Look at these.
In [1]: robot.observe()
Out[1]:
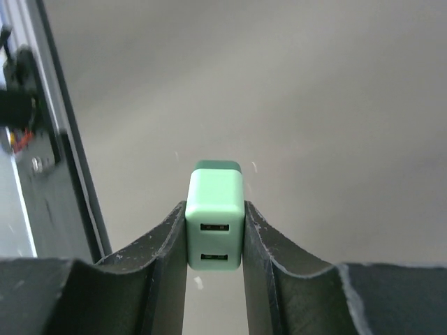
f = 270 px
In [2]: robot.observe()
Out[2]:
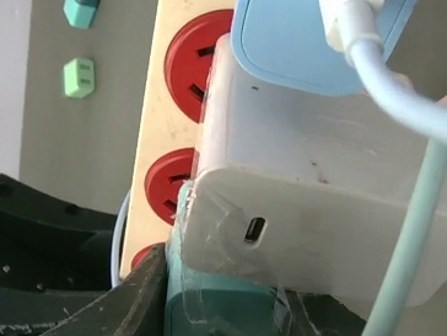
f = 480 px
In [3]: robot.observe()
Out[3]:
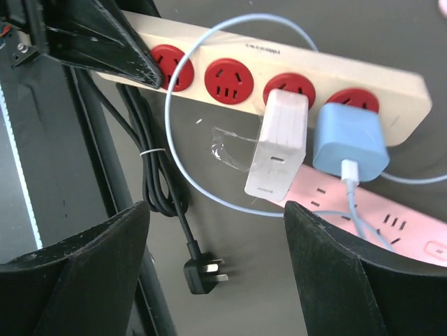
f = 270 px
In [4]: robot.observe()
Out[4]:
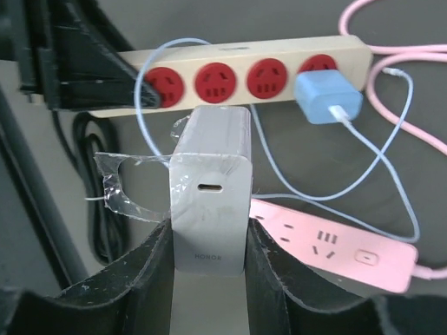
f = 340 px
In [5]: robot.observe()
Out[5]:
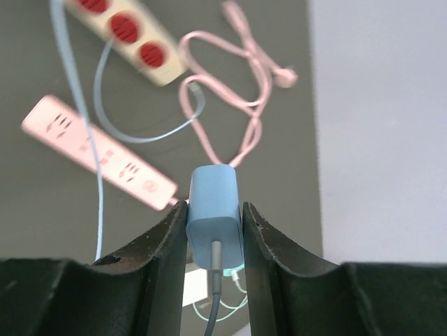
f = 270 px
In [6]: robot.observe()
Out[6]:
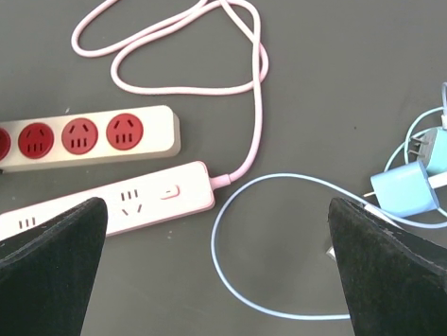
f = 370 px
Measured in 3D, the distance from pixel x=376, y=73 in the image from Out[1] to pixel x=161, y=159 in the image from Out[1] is 23 cm.
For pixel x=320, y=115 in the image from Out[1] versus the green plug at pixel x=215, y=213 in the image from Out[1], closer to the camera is the green plug at pixel x=215, y=213 in the image from Out[1].
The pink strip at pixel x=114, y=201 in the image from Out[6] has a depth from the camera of 34 cm.
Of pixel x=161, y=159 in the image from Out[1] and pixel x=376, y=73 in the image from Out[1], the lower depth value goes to pixel x=376, y=73 in the image from Out[1].
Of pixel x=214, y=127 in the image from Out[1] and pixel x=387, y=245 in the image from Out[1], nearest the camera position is pixel x=387, y=245 in the image from Out[1].
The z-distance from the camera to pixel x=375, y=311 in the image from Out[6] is 11 cm.
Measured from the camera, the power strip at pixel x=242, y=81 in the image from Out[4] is 29 cm away.
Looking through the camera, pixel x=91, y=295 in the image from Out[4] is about 7 cm away.
